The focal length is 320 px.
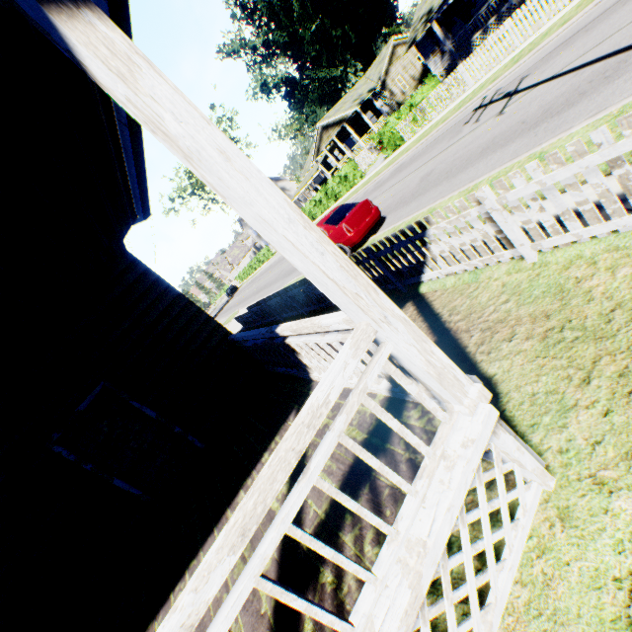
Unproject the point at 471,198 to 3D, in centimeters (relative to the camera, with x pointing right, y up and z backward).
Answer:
(203, 152, -412)

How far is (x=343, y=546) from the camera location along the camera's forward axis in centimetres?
230

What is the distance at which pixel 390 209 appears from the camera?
12344 millimetres

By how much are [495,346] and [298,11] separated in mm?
71094

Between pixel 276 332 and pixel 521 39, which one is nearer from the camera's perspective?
pixel 276 332

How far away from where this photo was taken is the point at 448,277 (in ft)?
18.1

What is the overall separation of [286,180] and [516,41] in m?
53.7

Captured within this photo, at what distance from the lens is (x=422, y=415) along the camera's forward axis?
8.46 ft

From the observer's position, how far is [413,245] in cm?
541

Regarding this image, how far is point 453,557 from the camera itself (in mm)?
2094

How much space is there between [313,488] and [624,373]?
9.33ft

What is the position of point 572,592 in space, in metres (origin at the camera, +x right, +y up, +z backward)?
(1.63, -1.76, -2.01)

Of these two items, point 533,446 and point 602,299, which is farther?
point 602,299

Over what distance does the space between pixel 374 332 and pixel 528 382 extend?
2.25 metres

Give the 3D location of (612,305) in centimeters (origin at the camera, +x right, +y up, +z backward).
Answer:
(288, 10, -307)

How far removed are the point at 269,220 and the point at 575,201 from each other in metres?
3.64

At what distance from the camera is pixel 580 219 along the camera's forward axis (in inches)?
159

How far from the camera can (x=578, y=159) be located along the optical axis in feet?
10.3

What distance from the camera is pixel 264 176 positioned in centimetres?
167

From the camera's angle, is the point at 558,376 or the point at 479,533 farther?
the point at 558,376

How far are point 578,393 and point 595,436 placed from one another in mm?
422

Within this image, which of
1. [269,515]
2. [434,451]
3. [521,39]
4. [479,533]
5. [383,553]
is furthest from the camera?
[521,39]

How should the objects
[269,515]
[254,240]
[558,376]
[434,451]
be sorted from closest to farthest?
[434,451] → [558,376] → [269,515] → [254,240]
